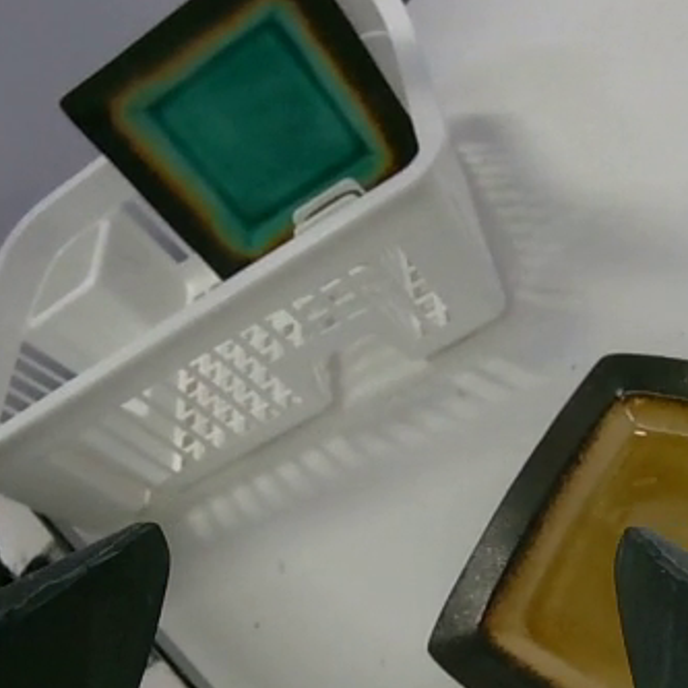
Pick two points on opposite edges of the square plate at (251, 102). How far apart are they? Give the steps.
Real size ≈ 20.3 cm
Edges: (147, 200), (357, 36)
Apparent size = sqrt((357 - 147)^2 + (200 - 36)^2) = 266 px
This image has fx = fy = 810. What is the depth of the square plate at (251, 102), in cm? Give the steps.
Depth = focal length * real size / apparent size = 810 * 20.3 / 266 = 61.8 cm
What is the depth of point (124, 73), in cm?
56.4
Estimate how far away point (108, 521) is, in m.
0.614
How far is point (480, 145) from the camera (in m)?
0.662
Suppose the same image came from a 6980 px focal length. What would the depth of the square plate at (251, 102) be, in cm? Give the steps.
Depth = focal length * real size / apparent size = 6980 * 20.3 / 266 = 532.7 cm
